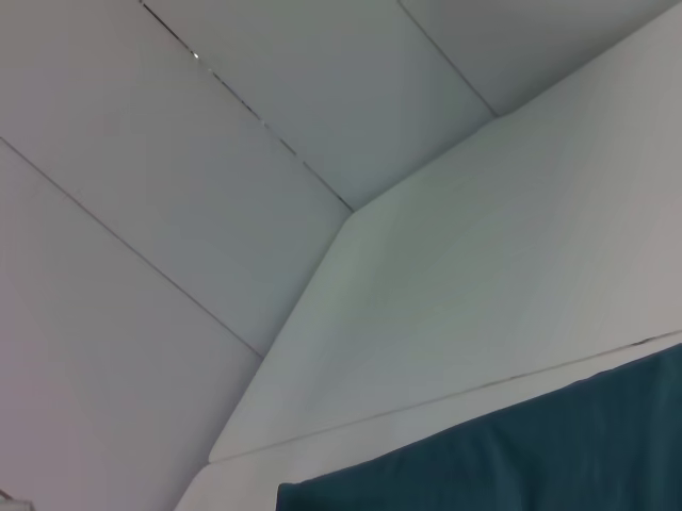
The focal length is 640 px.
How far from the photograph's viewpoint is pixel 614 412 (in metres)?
0.418

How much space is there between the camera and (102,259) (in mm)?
950

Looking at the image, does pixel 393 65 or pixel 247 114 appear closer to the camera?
pixel 393 65

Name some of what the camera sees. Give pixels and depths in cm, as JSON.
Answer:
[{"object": "blue shirt", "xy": [532, 458], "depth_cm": 44.7}]

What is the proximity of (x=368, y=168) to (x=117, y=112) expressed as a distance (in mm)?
437

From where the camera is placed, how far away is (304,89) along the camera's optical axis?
1.111 m

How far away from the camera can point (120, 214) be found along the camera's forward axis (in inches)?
38.80

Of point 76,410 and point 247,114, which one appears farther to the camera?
point 247,114

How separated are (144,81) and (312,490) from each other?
0.738m

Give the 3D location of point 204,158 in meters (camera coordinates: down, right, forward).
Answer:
(-0.171, -0.243, 1.101)

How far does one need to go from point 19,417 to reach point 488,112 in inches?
31.72

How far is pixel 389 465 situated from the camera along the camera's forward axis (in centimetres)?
57.2

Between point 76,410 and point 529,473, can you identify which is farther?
point 76,410

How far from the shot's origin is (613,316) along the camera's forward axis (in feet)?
1.620

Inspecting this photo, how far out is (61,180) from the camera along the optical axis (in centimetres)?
94.6

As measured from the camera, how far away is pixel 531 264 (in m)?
0.638

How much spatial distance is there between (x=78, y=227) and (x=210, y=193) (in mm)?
227

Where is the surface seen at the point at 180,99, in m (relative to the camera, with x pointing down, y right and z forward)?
(-0.270, -0.282, 1.100)
